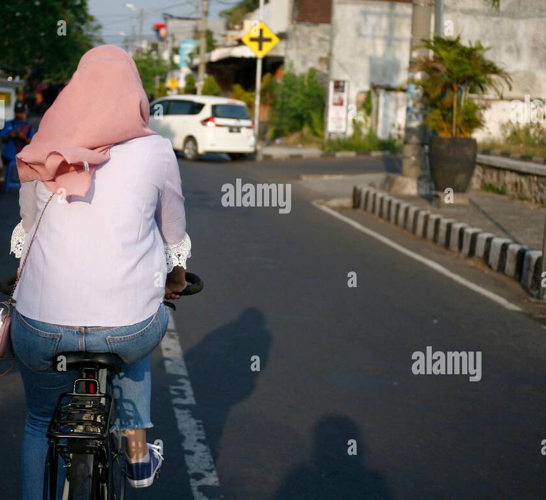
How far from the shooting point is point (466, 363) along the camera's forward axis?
22.1 feet

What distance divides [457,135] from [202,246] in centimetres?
550

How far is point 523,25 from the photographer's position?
33.4 metres

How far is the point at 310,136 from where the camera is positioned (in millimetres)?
35562

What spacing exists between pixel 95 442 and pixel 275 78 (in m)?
39.2

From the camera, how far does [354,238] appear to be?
42.2ft

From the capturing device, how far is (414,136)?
1681 cm

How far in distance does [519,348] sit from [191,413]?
2974 millimetres

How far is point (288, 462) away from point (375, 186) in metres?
13.8

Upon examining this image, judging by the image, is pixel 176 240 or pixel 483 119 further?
pixel 483 119

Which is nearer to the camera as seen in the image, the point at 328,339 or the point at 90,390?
the point at 90,390

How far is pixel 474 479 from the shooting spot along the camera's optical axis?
4632mm

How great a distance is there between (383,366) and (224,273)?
11.5 ft

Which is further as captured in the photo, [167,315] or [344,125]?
[344,125]

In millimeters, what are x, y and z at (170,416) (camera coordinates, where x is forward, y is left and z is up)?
(5339, 567, -922)

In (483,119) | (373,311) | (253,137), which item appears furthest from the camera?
(253,137)

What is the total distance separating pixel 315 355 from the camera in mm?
6745

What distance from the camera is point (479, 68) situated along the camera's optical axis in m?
14.6

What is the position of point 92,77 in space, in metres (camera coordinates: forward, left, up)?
(2.91, 0.55, 0.53)

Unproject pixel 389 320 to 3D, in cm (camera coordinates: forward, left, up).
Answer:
(792, -96, -58)

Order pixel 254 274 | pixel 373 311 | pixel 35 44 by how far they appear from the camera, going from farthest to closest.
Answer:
pixel 35 44, pixel 254 274, pixel 373 311

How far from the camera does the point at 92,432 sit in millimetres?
2820

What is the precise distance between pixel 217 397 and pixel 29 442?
257 centimetres
